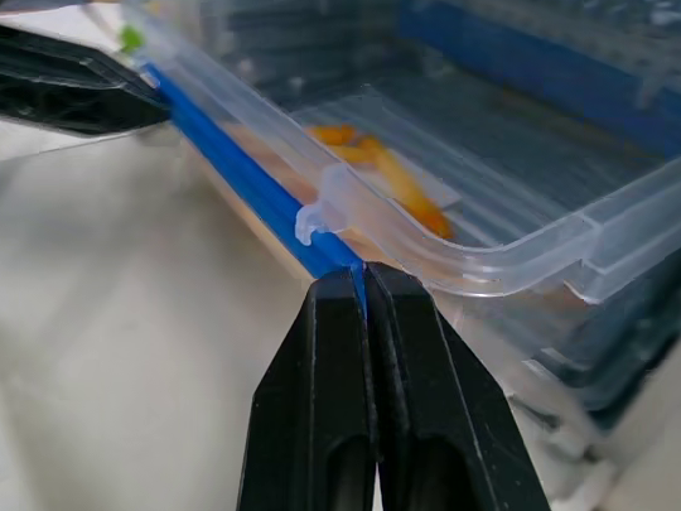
**In the actual world, the surface at column 294, row 328 is how far from the surface at column 608, row 482? Measure in centimeters. Reply in plain English.**
A straight line from the surface at column 294, row 328 to the surface at column 608, row 482 would be 13.4 cm long.

**Could you check if the surface at column 33, row 159 is closer to the camera than 20 cm? Reply YES or NO.**
NO.

**Tell me how far into the scene the surface at column 85, row 442 sits, measured from the camera. Measure in centimeters. Reply in plain English.**
The estimated depth of the surface at column 85, row 442 from the camera is 16.8 cm.

**distance from camera to the surface at column 207, row 148? Measure in centimeters. Reply in plain English.**
The distance from the camera to the surface at column 207, row 148 is 16.0 cm.

**Which of the two, the surface at column 370, row 386 or the surface at column 81, row 67, is further from the camera? Reply in plain English.**
Comparing the surface at column 81, row 67 and the surface at column 370, row 386, the more distant object is the surface at column 81, row 67.

